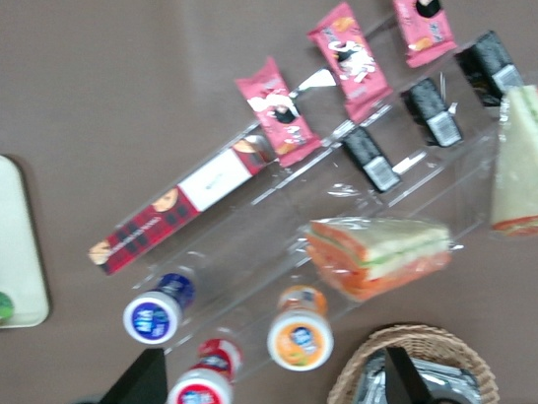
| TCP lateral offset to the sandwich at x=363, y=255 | right by 5.5 cm |
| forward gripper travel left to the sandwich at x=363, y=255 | 14.0 cm |
